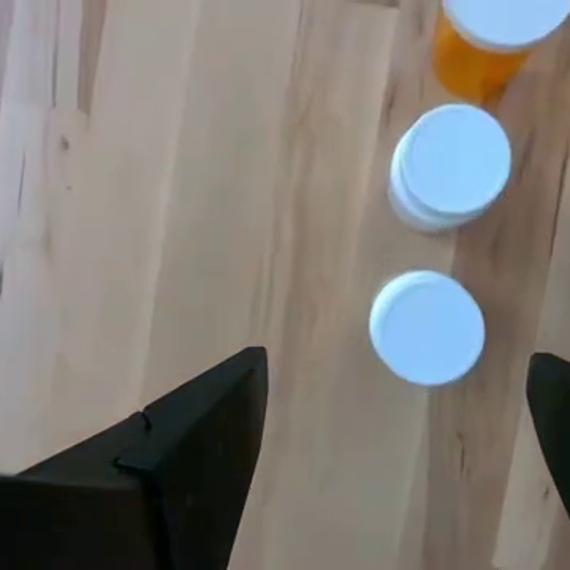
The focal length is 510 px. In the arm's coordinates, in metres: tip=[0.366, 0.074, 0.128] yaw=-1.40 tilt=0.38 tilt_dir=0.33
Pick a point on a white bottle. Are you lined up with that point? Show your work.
White bottle: pixel (453, 149)
Spot straight below the gripper: (403, 352)
Gap right in the image ≈ 0.016 m
Gap up in the image ≈ 0.066 m
Image right, in the arm's axes = (cos(yaw), sin(yaw)) = (cos(-1.40), sin(-1.40)) = (0.170, -0.985)
Image up, in the arm's axes = (-sin(yaw), cos(yaw)) = (0.985, 0.170)
Move = gap right · image right + gap up · image up = 0.016 · (0.170, -0.985) + 0.066 · (0.985, 0.170) = (0.068, -0.005) m
New position = tip + move = (0.366, 0.074) + (0.068, -0.005) = (0.434, 0.069) m
Length of the move = √(0.068² + (-0.005)²) = 0.068 m
Lined up (within 0.02 m)? 0.068 ≥ 0.02, so no
